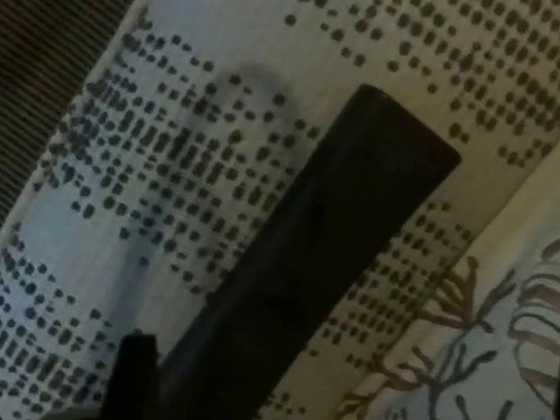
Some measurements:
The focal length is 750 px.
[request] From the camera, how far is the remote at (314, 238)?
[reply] 32.5 cm
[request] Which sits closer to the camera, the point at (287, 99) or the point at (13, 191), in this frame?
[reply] the point at (287, 99)
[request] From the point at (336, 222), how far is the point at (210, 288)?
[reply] 6.4 cm
